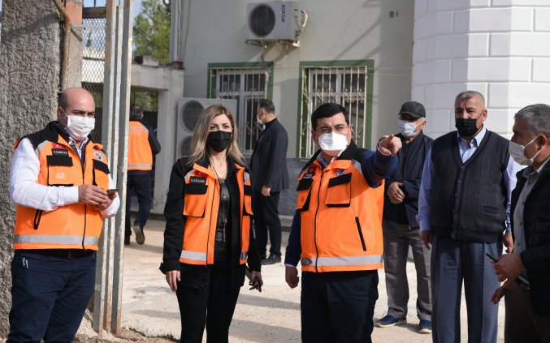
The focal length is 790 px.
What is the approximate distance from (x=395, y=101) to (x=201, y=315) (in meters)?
8.49

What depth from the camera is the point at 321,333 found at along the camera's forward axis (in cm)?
441

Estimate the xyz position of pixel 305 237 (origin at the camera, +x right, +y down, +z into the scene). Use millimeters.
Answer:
(172, 381, 4500)

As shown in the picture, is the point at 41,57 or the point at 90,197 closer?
the point at 90,197

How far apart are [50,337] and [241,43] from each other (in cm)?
986

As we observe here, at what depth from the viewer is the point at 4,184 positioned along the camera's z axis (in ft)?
19.6

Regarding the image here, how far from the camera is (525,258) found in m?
3.82

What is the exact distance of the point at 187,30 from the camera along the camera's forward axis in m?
14.4

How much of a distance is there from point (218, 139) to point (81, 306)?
1.29 m

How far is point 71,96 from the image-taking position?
4597 mm

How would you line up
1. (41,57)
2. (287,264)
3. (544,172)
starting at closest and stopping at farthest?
(544,172) < (287,264) < (41,57)

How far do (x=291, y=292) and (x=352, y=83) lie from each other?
5.74 metres

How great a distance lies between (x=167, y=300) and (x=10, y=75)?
2.68 m

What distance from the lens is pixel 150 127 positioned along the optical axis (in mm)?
11197

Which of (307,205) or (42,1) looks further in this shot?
(42,1)

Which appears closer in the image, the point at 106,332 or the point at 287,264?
the point at 287,264

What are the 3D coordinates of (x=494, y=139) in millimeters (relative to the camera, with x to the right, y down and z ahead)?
(1472, -218, 5285)

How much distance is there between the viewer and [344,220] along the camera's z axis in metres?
4.33

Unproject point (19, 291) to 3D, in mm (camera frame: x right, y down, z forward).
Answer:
(-1440, 677, 4417)

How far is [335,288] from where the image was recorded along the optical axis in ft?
14.2

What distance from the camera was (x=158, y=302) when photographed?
24.4ft

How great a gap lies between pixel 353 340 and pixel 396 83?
28.5ft

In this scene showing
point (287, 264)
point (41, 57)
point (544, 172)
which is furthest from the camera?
point (41, 57)
